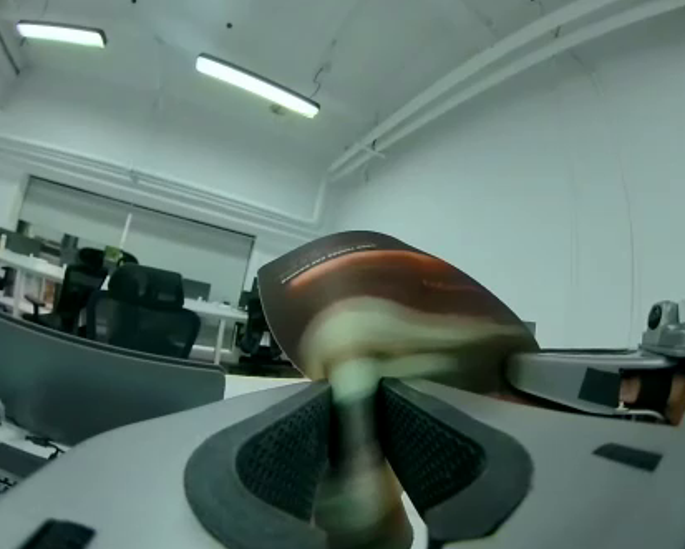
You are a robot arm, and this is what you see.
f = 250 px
How far do you reckon the surface at (531, 249) is from the surface at (324, 145)?
Answer: 10.0 feet.
How far do you reckon the surface at (256, 310) is from the surface at (282, 57)?
Answer: 8.8 feet.
How far do you reckon the surface at (184, 68) is from the surface at (251, 208)?
Answer: 6.2 feet.
The surface at (531, 249) nearer to the lens than the surface at (324, 145)?
Answer: Yes.
depth of the surface at (566, 287)
Answer: 3.5 feet.
Please tell me whether the surface at (282, 57) or the surface at (251, 208) is farther from the camera.
Answer: The surface at (251, 208).
How far away does the surface at (184, 68) sit from the point where this was shot?
Answer: 6.9 feet.
